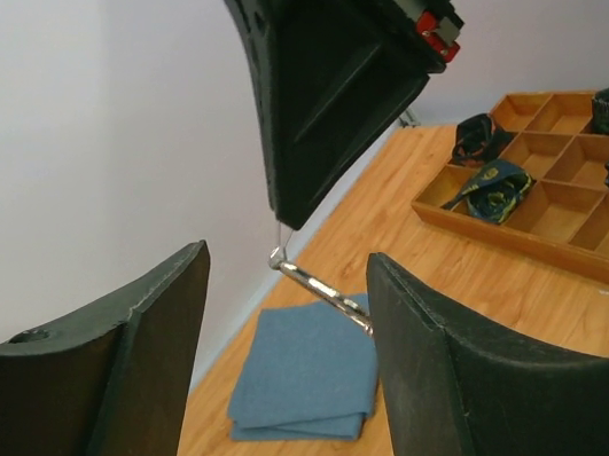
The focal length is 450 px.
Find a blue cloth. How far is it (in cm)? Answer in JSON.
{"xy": [306, 385], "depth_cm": 62.3}
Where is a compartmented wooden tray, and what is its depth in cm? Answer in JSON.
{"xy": [569, 191], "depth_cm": 54.9}
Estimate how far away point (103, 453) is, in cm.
7.0
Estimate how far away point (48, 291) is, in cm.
70.3
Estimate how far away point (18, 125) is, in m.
0.665
